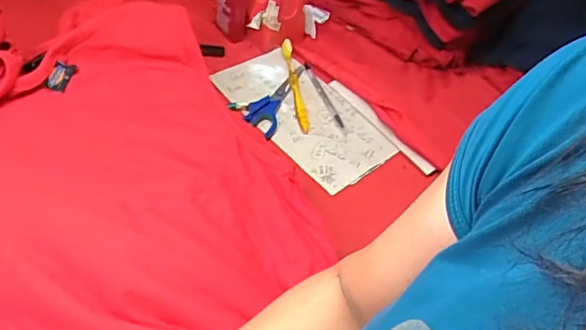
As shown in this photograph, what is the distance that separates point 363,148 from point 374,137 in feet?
0.106

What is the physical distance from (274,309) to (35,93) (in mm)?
394

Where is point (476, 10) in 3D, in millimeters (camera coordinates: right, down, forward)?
(279, -234, 789)

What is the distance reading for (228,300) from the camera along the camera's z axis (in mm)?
468

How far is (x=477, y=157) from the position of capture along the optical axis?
0.276 meters

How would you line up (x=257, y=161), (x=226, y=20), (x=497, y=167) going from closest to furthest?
(x=497, y=167), (x=257, y=161), (x=226, y=20)

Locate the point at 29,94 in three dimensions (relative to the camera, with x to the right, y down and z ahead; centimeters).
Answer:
(-30.1, -8.0, 59.3)

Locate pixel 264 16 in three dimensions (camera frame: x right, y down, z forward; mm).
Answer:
(-43, -226, 792)

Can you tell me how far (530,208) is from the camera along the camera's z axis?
230 millimetres

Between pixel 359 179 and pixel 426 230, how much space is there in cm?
34.8

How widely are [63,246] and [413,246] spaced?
316 millimetres

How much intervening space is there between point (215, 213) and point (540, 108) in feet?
1.131

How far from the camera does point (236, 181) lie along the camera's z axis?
0.552 meters

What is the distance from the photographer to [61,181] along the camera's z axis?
523 millimetres

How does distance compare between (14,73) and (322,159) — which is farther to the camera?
(322,159)

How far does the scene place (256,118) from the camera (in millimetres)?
699

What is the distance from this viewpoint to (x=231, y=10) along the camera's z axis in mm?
800

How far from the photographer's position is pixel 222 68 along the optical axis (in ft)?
2.536

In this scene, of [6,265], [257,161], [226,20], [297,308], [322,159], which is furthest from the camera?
[226,20]

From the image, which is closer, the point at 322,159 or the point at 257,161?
the point at 257,161

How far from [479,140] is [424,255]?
7.8 cm

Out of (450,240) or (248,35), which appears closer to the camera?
(450,240)

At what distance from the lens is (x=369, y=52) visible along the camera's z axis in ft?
2.865
